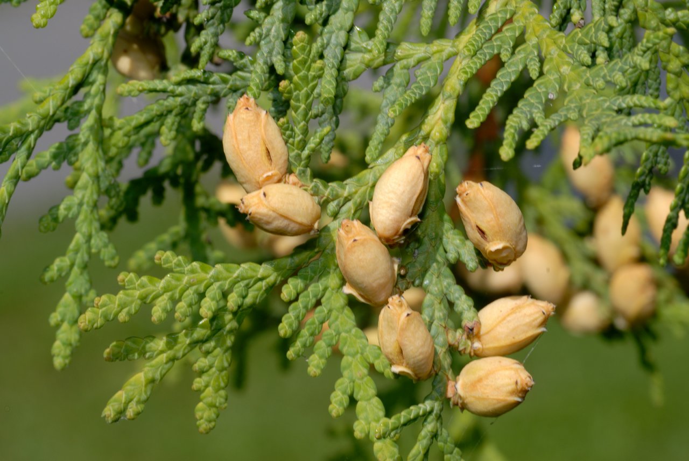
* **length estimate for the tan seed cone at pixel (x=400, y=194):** 11 millimetres
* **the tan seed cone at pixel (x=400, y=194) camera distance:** 104 millimetres
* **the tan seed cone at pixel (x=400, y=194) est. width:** 5 millimetres
